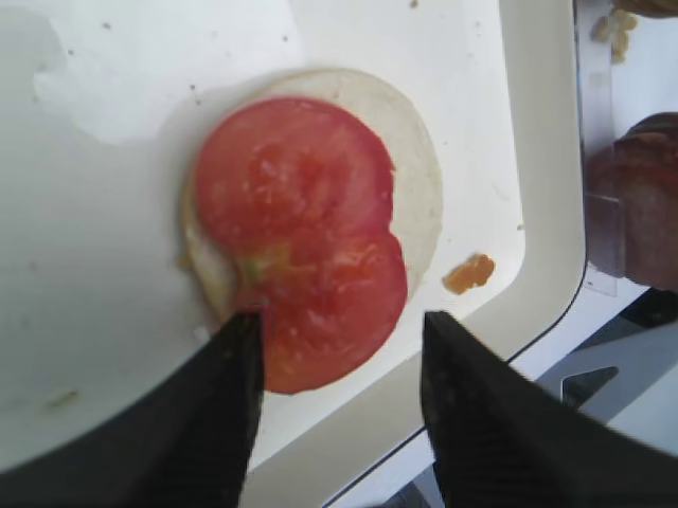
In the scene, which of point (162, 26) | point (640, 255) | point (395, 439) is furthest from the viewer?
point (640, 255)

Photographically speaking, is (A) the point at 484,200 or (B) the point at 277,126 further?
(A) the point at 484,200

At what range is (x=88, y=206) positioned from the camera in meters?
0.135

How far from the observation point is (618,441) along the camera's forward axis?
6.6 cm

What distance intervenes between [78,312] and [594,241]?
203 mm

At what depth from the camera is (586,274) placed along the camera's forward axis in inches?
9.56

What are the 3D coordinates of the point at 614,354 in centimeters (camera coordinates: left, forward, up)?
(-19.1, 36.5, -8.7)

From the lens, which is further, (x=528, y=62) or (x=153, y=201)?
(x=528, y=62)

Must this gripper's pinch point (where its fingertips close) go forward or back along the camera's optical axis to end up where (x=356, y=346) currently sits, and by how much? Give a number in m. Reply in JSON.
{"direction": "forward", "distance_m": 0.032}

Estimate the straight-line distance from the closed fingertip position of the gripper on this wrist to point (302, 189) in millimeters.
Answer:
42

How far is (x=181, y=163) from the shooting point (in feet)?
0.472

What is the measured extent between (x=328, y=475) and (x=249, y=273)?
3.53 inches

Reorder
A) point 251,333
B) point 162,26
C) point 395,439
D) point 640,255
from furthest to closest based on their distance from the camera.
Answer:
point 640,255
point 395,439
point 162,26
point 251,333

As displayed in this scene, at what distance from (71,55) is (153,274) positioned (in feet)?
0.198

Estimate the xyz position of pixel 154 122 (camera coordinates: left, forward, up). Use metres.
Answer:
(0.049, 0.137, 0.028)

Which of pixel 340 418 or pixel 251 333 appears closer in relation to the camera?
pixel 251 333

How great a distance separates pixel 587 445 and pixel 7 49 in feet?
0.443

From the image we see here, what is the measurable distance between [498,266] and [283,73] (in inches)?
5.20

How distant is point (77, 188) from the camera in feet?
0.434

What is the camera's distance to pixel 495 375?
0.285 feet

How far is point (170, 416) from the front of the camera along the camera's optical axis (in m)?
0.075

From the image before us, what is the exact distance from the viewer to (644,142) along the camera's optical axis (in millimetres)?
209

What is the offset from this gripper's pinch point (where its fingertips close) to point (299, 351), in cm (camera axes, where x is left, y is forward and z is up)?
(1.3, 2.5, -0.7)

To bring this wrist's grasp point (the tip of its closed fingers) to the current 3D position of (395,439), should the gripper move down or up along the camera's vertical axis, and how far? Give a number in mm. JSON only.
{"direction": "down", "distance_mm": 50}

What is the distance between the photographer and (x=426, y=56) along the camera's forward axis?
6.97 inches

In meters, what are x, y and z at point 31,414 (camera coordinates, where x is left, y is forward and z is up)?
(0.084, 0.143, -0.050)

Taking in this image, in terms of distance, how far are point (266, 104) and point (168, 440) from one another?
88mm
